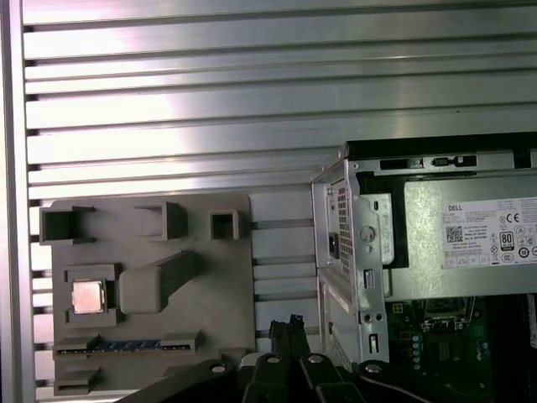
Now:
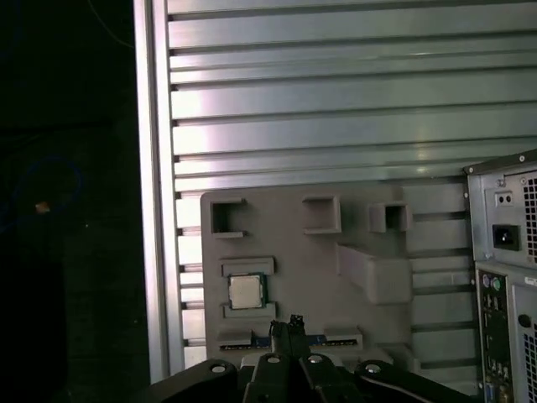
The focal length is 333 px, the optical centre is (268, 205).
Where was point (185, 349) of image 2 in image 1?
[36, 353]
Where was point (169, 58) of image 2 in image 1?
[25, 68]
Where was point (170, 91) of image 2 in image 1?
[26, 102]
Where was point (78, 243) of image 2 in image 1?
hidden
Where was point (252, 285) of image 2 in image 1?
[93, 291]
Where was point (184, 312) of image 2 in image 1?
[35, 317]
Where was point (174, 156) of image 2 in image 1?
[28, 165]
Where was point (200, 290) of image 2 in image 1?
[50, 295]
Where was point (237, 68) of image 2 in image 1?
[91, 79]
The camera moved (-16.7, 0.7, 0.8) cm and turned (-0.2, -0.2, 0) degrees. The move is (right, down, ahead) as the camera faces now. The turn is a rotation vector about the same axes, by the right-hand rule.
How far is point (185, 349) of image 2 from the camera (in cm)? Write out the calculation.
Match in image 1: (36, 353)
Lens distortion: small
With the camera's turn undone = (36, 353) rotated by (0.2, 0.2, 0) degrees = (38, 351)
Disparity in x = 38 − 185 = -147 px
Pixels from centre = 38 − 268 = -230 px
Depth = (focal length × move right − pixels from centre × move ahead) ÷ disparity = (333 × (-16.7) − (-230) × 0.8) ÷ (-147) = (-5561.1 − (-184)) ÷ (-147) = -5377.1 ÷ (-147) = 36.6 cm
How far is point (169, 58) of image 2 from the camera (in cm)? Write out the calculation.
Match in image 1: (25, 68)
Lens distortion: small
With the camera's turn undone = (25, 68) rotated by (0.2, 0.2, 0) degrees = (26, 67)
Disparity in x = 26 − 169 = -143 px
Pixels from centre = 26 − 268 = -242 px
Depth = (focal length × move right − pixels from centre × move ahead) ÷ disparity = (333 × (-16.7) − (-242) × 0.8) ÷ (-143) = (-5561.1 − (-193.6)) ÷ (-143) = -5367.5 ÷ (-143) = 37.5 cm
